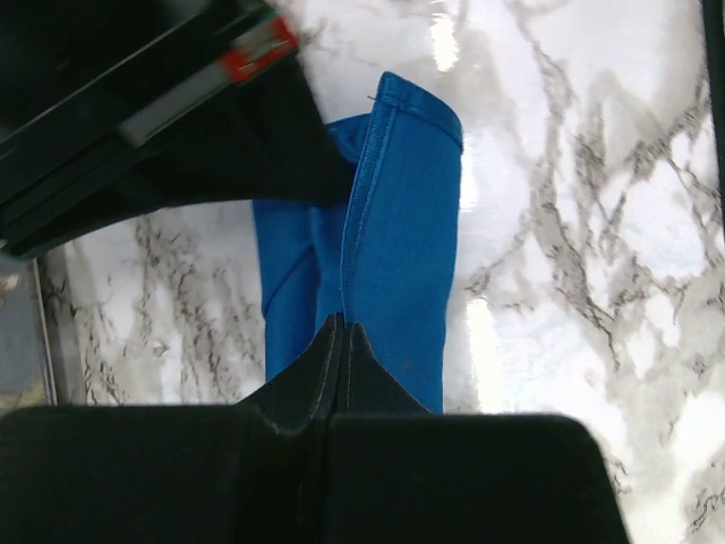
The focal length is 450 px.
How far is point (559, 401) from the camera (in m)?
0.213
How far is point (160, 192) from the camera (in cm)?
13.7
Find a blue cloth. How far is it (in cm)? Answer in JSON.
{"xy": [370, 260], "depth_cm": 14.9}
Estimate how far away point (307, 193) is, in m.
0.178
